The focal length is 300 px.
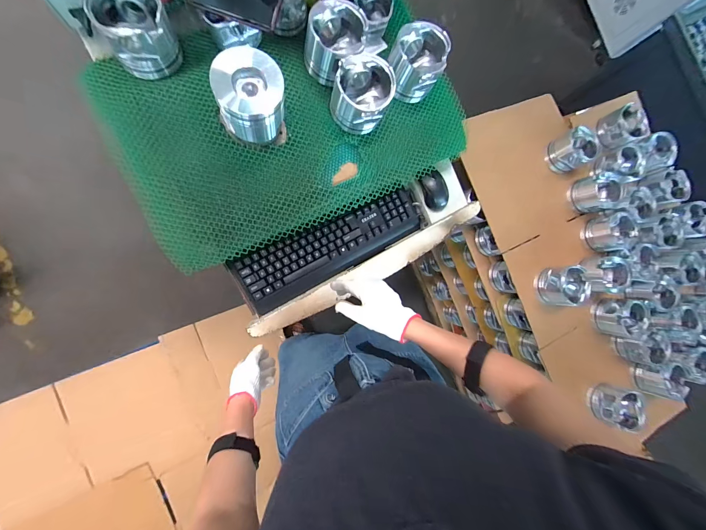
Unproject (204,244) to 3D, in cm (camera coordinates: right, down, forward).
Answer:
(-27.8, -3.8, 57.0)

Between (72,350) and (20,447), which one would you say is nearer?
(20,447)

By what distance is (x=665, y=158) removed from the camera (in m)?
0.99

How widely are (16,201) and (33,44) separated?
57.8cm

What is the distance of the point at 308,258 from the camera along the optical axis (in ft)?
2.26

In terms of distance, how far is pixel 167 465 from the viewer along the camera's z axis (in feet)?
3.49

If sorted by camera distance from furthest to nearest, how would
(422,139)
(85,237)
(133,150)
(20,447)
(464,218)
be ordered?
(85,237), (20,447), (464,218), (422,139), (133,150)

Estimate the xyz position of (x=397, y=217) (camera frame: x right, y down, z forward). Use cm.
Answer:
(11.0, -11.5, 74.2)

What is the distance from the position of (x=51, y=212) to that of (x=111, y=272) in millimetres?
304

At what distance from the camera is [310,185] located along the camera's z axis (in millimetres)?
608

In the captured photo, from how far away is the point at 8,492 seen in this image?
96.3 cm

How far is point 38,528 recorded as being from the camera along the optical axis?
972 mm

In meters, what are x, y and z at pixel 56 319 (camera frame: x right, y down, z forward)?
(-1.167, 0.214, 1.199)

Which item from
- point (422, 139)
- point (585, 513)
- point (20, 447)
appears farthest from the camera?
point (20, 447)

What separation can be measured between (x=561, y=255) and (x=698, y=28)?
132.9 cm

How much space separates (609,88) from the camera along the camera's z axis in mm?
1128

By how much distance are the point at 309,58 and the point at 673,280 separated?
4.123ft

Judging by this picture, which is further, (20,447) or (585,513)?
(20,447)

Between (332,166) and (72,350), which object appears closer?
(332,166)

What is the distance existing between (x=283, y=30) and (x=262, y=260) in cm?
46.9

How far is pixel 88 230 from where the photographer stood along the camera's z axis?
1248 millimetres

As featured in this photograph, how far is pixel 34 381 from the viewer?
1.18 meters

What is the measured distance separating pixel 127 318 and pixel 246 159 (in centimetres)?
117.1
